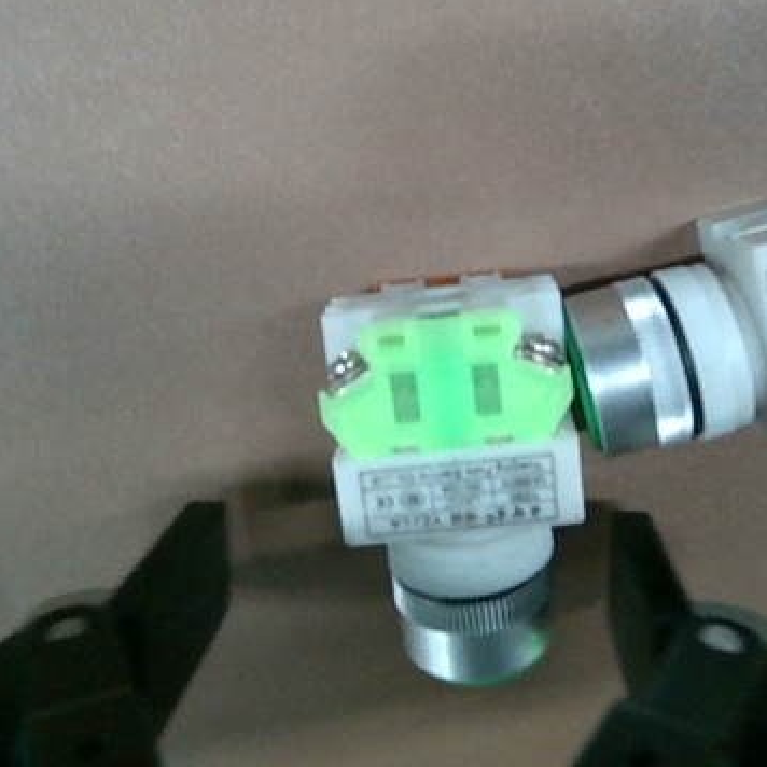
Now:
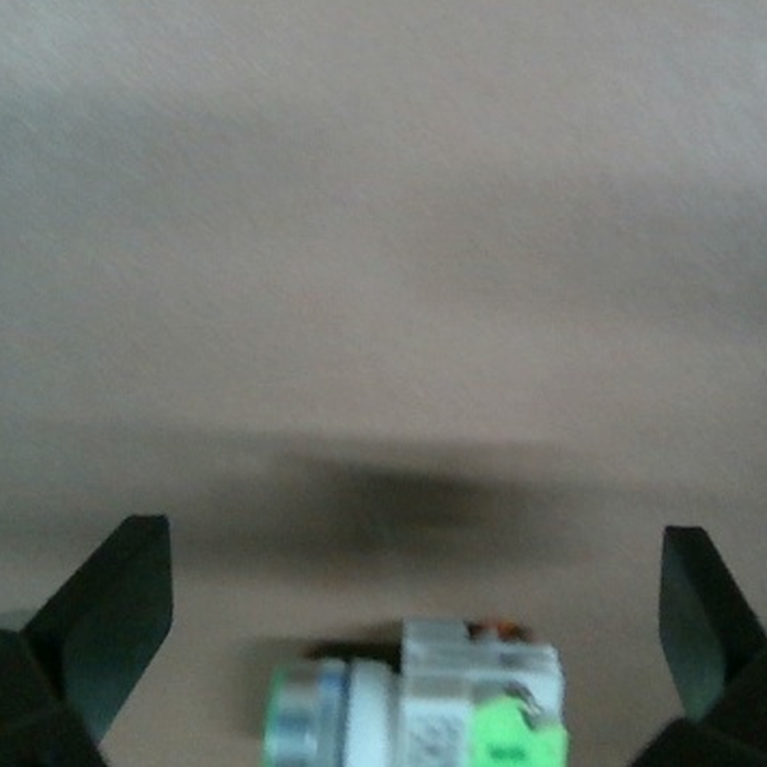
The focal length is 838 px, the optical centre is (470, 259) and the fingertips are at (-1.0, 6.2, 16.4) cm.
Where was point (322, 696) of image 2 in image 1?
[639, 309]
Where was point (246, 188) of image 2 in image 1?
out of view
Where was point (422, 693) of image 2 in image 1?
out of view
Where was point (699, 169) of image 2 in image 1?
out of view
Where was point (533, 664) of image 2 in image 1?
out of view
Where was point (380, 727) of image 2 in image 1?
[728, 317]
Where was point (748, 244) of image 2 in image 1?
out of view
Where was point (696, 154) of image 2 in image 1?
out of view
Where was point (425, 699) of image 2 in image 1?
out of view
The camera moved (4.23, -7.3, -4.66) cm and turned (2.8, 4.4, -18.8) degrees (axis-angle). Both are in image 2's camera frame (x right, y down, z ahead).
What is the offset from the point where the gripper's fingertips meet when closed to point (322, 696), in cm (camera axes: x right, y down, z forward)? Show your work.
In image 1: (639, 309)
Lens distortion: small
Corrected for the turn = (639, 309) rotated by (-2.8, -4.4, 18.8) degrees = (543, 390)
Shift in y = 390 − 696 = -306 px
Pixels from centre = 390 − 259 = 131 px
Depth = (focal length × move down − pixels from centre × move ahead) / shift = (838 × (-7.3) − 131 × (-4.66)) / (-306) = (-6117.4 − (-610.46)) / (-306) = -5506.94 / (-306) = 18.0 cm
Right of the camera = (x − centre x) × depth / focal length = (322 − 470) × 18.0 / 838 = -3.2 cm
Down from the camera = (y − centre y) × depth / focal length = (696 − 259) × 18.0 / 838 = 9.4 cm
Offset = (right, down, depth) − fingertips = (-3.2, 9.4, 18.0) − (-1.0, 6.2, 16.4) = (-2.2, 3.2, 1.6) cm
Between the fingers? no
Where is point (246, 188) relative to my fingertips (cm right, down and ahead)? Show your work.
In image 1: out of view, so can't triangulate
Depth ≈ 17.7 cm
Right of the camera = (x − centre x) × depth / focal length = (246 − 470) × 17.7 / 838 = -4.7 cm
Down from the camera = (y − centre y) × depth / focal length = (188 − 259) × 17.7 / 838 = -1.5 cm
Offset = (right, down, depth) − fingertips = (-4.7, -1.5, 17.7) − (-1.0, 6.2, 16.4) = (-3.7, -7.7, 1.3) cm
Between the fingers? no
